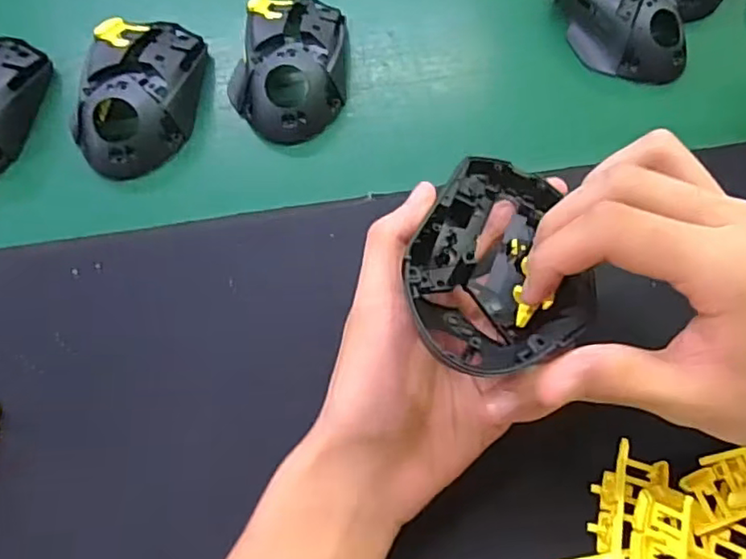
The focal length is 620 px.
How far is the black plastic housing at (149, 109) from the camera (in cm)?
38.6
